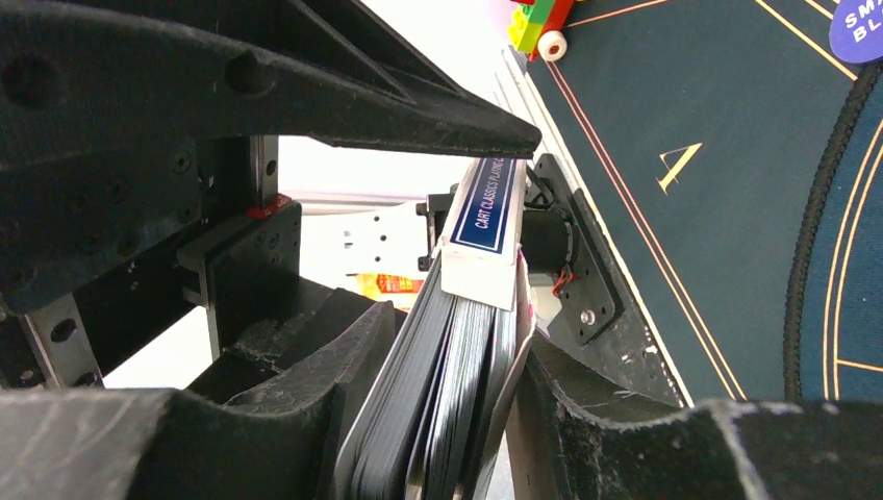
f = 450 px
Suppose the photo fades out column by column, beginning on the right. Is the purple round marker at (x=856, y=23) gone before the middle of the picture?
Yes

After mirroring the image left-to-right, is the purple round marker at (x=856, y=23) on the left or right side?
Left

